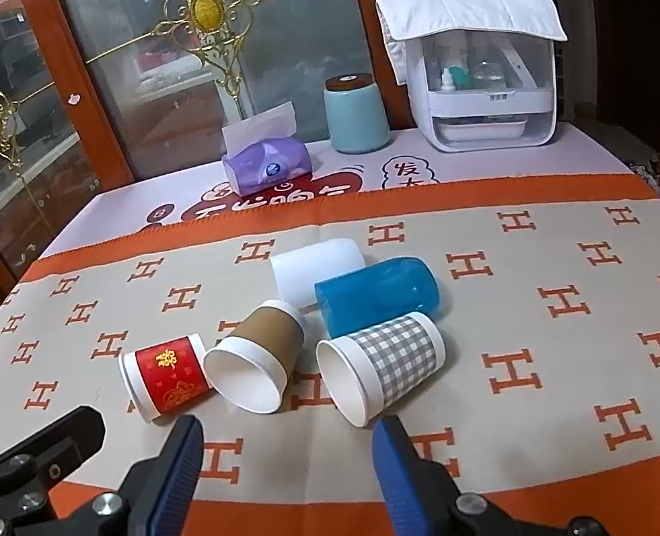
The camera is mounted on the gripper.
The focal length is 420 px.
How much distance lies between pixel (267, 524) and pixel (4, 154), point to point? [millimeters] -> I get 1175 mm.
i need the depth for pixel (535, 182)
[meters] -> 0.565 m.
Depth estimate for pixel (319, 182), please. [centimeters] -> Around 67.2 cm.
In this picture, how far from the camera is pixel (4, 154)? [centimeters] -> Estimated at 86.0 cm.
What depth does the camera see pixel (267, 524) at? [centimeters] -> 25.6 cm or so.
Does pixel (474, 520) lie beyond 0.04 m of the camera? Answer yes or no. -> yes
